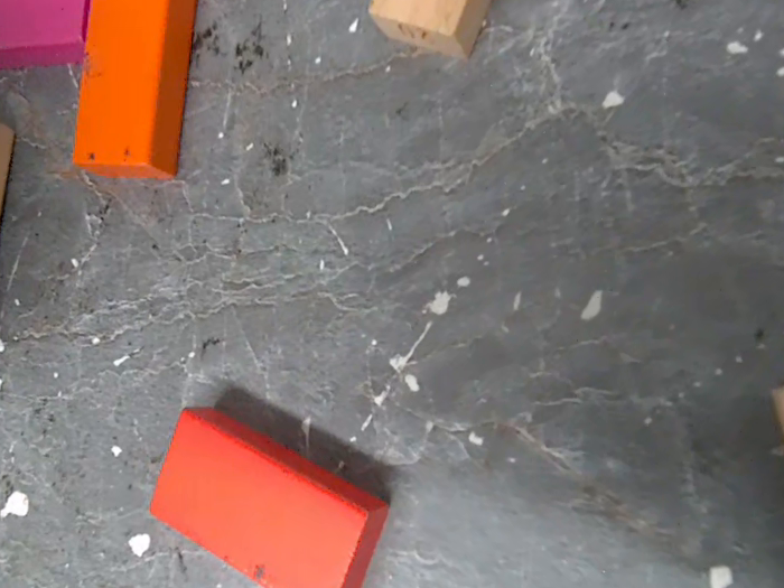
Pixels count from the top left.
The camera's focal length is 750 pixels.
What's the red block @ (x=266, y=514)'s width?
3.2cm
